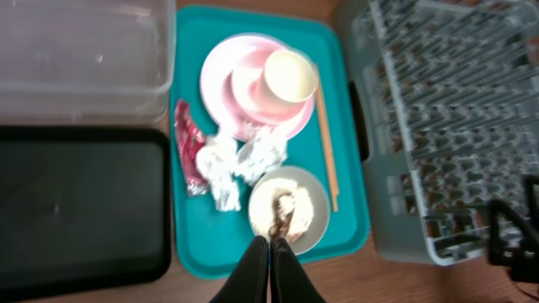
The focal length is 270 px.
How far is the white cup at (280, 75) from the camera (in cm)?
36.2
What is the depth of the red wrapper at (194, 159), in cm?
36.8
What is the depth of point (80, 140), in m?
0.350
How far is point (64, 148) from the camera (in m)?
0.342
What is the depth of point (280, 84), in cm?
36.2
